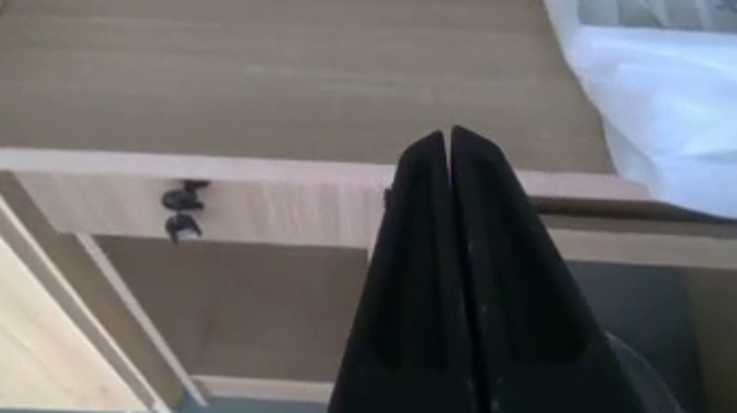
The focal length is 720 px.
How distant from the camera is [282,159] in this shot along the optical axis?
0.434m

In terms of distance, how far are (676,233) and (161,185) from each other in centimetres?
34.8

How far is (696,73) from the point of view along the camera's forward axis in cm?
36.8

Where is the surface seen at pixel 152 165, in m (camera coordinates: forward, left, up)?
(0.446, 0.133, 0.025)

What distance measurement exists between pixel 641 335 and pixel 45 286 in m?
0.762

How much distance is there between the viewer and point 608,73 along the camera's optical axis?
15.67 inches

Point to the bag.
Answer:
(707, 20)

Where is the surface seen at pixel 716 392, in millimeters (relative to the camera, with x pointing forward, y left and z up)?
(920, -442, -236)

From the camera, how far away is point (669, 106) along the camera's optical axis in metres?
0.374

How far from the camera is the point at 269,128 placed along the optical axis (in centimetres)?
44.5

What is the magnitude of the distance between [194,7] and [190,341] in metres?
0.478

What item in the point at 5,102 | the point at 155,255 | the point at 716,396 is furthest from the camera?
the point at 716,396

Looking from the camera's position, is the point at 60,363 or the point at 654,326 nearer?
the point at 60,363

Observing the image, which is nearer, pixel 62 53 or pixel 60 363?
pixel 62 53

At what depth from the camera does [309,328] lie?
0.927 m

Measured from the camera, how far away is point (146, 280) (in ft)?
2.327

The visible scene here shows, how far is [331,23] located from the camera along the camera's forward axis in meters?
0.491

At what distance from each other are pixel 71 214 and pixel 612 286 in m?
0.770
